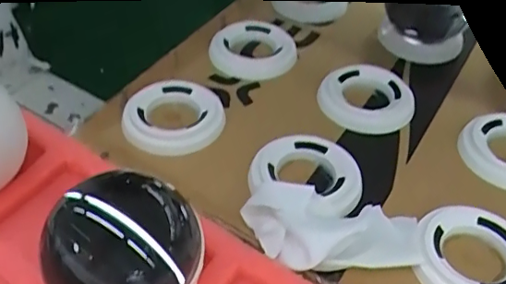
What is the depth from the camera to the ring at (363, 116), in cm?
41.3
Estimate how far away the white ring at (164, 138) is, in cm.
38.8
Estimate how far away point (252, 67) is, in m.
0.44
